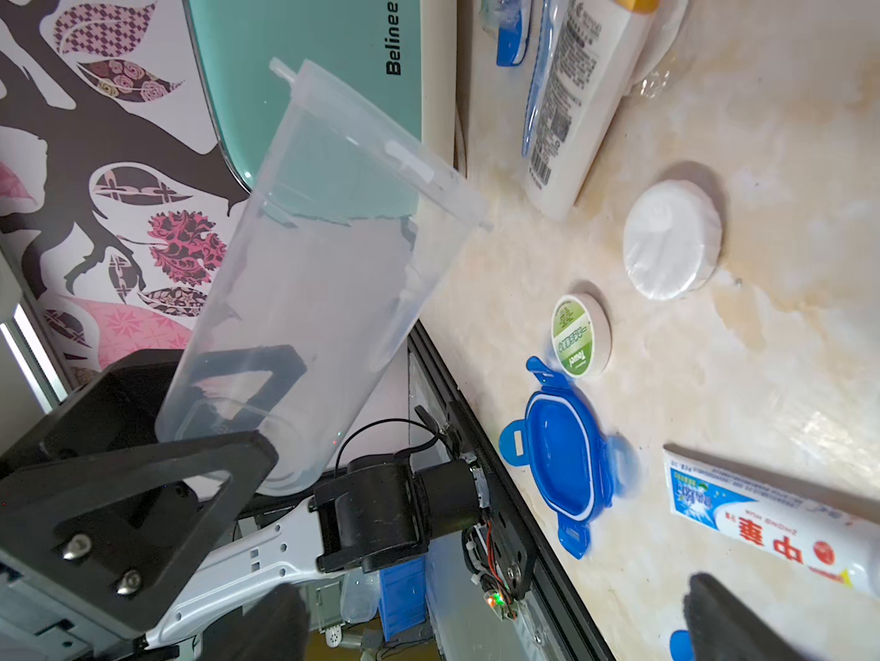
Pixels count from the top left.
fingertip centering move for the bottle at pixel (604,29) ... 4.0 centimeters right, 12.2 centimeters up
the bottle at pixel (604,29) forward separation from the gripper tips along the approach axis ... 13.5 centimeters
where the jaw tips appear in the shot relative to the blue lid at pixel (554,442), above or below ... Below
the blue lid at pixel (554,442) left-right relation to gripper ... Right
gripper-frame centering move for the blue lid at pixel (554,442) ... 4.0 centimeters right, 9.3 centimeters down
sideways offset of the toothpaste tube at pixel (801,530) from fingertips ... 9.8 centimeters right
